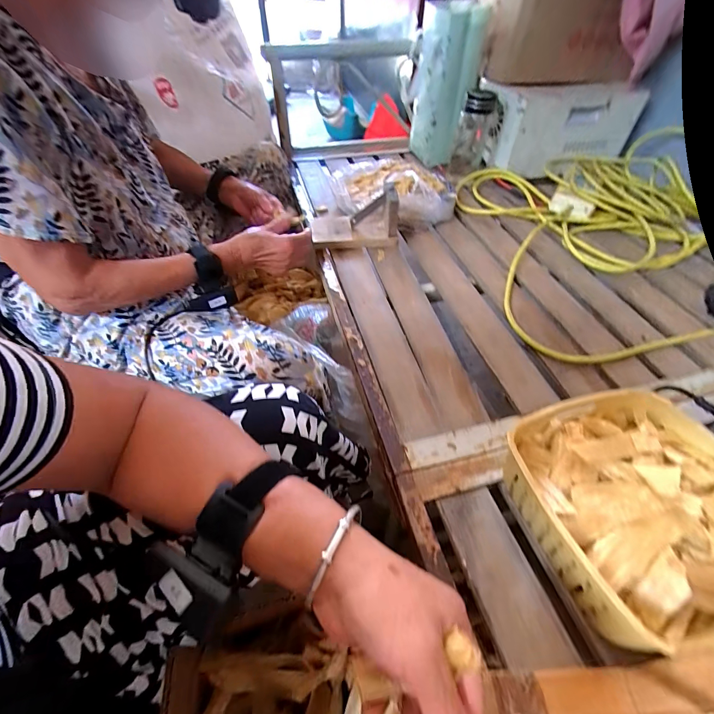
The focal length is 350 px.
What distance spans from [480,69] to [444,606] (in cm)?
103.9

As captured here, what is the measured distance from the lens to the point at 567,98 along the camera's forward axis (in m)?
0.724

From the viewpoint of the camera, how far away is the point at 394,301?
0.590m

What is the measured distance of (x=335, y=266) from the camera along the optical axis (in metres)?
0.622

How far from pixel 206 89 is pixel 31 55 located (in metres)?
0.355

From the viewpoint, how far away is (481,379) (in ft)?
3.022

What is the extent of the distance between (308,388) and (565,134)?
82.2 cm

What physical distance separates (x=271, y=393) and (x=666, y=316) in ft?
2.074

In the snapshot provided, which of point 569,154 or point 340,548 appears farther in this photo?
point 569,154

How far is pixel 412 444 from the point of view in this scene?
0.402 metres

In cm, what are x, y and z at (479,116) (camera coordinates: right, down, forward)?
(26.2, -51.5, 75.2)

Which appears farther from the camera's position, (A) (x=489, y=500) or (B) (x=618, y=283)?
(B) (x=618, y=283)

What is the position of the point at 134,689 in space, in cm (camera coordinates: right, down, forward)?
(-18.7, 27.9, 29.5)

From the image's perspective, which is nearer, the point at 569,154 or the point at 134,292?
the point at 134,292

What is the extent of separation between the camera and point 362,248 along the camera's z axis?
2.129ft

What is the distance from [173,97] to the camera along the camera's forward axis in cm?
65.1

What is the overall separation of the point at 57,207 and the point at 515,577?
57.9cm

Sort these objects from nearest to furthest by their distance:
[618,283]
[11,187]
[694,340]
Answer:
[11,187] → [694,340] → [618,283]

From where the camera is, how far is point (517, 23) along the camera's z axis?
709 millimetres

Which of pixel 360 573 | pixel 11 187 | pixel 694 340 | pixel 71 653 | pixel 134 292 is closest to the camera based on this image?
pixel 360 573

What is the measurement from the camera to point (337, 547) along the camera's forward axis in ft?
0.705

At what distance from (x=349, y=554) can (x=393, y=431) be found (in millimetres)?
208

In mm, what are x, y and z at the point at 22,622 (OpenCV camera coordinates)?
(-248, 197, 261)
